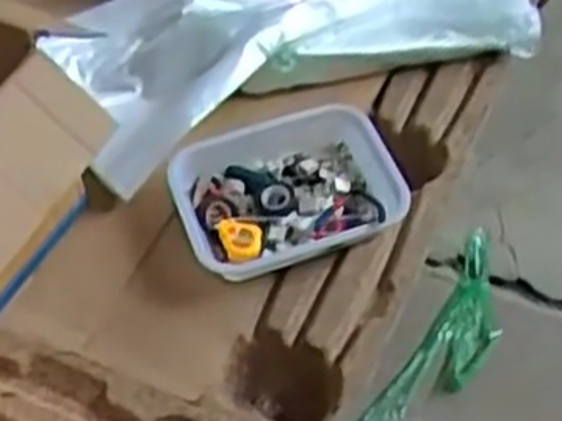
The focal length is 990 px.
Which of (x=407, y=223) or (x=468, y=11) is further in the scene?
(x=468, y=11)

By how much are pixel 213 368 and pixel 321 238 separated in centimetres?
24.6

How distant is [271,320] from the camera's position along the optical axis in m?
1.412

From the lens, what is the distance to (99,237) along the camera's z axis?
150.6 cm

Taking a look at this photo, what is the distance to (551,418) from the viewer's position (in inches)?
56.52

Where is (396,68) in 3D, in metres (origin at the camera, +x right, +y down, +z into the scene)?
(0.196, -0.241, 1.668)

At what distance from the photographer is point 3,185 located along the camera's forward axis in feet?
4.045

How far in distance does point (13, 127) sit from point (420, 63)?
28.95 inches

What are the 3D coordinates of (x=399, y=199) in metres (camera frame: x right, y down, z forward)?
(0.179, -0.017, 1.489)

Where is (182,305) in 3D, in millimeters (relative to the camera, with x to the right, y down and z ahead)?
(-144, 139, 1440)

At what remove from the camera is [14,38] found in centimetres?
134.3

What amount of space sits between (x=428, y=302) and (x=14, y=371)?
623 millimetres

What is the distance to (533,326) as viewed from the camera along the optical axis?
1525mm

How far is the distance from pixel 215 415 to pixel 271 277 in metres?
0.220

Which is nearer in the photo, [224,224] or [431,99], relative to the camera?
[224,224]

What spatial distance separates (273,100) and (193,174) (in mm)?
201

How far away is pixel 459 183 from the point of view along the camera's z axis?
5.198ft

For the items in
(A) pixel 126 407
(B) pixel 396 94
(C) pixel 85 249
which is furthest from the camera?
(B) pixel 396 94

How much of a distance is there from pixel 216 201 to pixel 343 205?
0.634ft

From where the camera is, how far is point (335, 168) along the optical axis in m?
1.536

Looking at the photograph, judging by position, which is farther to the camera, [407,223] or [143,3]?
[143,3]

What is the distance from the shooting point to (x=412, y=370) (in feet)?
4.841

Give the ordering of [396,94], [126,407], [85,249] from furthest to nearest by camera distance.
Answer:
[396,94]
[85,249]
[126,407]
